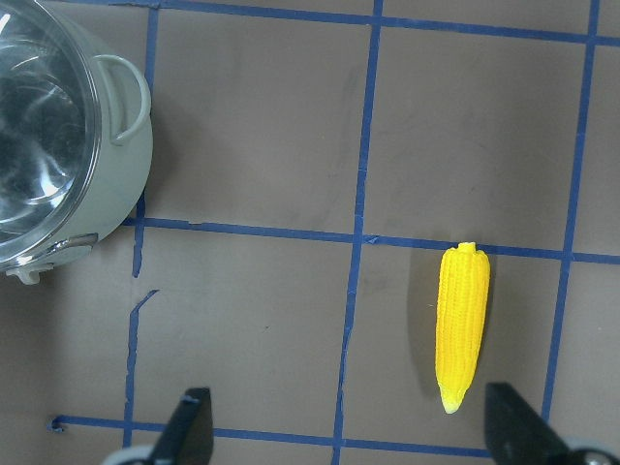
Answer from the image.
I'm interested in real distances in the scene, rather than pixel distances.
Going straight from pixel (312, 150) to pixel (15, 26) covers 0.295 m.
The camera's distance to pixel (510, 316) comes out to 0.504 m.
Judging by eye, pixel (15, 26) is 0.396 m from the camera.
A string stretched from pixel (99, 362) to pixel (182, 257) would measure 0.156 m.
Relative to the camera, pixel (182, 257) sits at a depth of 0.502 m.
The 3D distance between pixel (246, 132) and pixel (510, 316) comes to 0.357 m.
